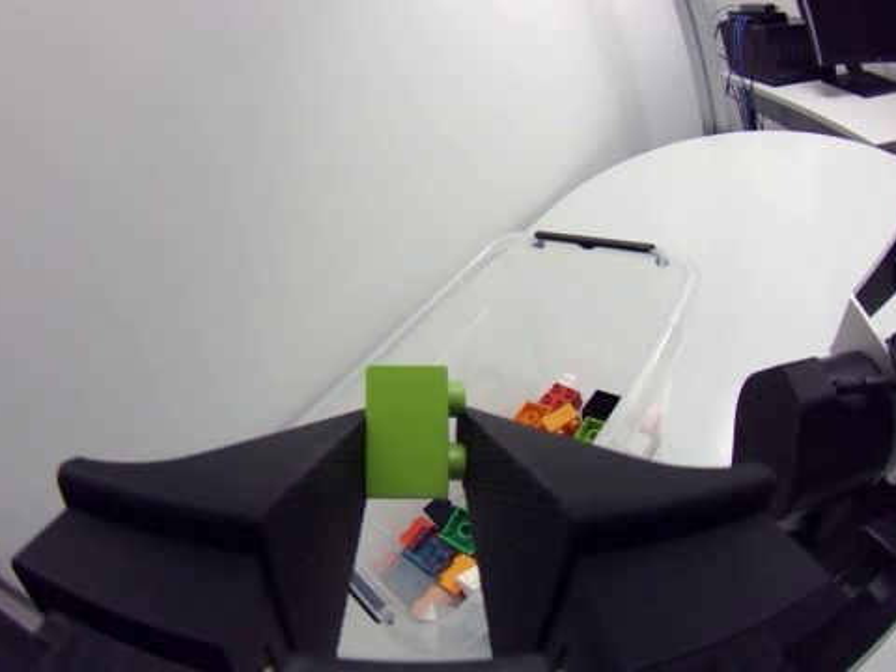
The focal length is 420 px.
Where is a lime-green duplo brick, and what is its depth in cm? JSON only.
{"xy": [402, 404], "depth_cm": 9.5}
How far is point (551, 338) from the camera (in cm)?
39.4
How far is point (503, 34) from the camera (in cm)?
61.6
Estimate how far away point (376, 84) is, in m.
0.523
